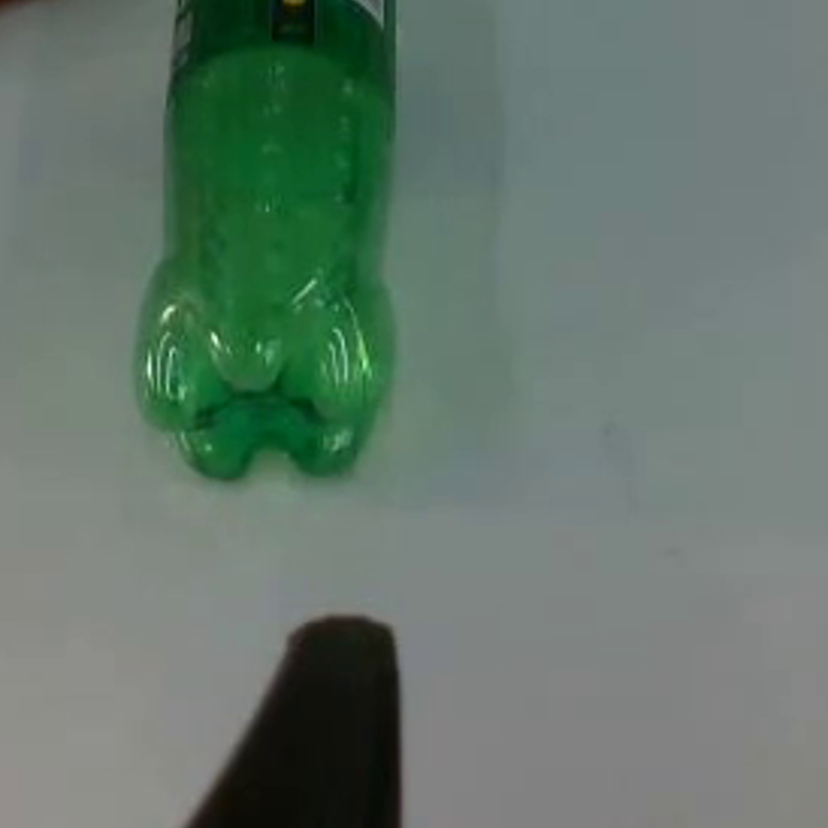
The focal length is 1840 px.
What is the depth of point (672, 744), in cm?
41.2
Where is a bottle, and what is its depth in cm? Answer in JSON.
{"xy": [267, 309], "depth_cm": 42.6}
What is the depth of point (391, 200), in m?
0.514
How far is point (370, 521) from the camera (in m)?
0.449
